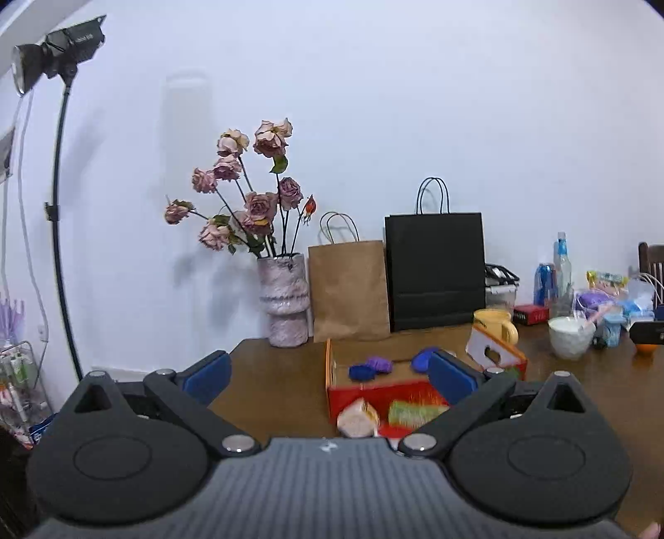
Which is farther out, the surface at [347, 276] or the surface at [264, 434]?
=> The surface at [347, 276].
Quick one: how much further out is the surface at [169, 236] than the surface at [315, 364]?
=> ~22.1 cm.
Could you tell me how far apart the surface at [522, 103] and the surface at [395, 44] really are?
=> ~46.5 cm.
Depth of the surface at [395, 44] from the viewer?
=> ~77.5 cm.
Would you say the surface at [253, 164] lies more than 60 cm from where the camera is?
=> Yep.
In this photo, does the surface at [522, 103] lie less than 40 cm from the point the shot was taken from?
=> Nope.
